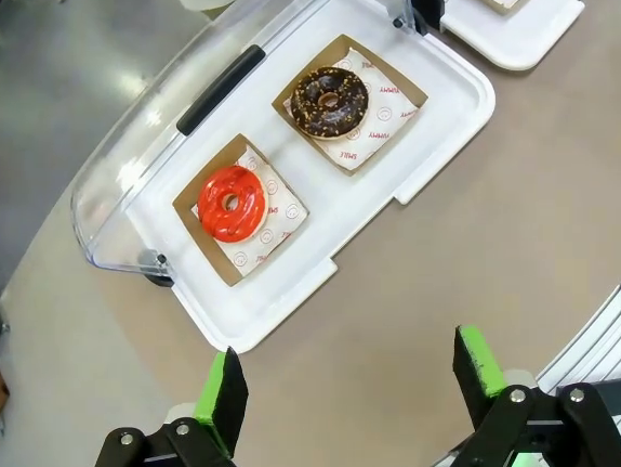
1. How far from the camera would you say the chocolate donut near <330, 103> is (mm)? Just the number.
447
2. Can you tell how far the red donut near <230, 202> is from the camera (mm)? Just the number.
466
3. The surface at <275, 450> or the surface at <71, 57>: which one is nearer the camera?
surface at <275, 450>
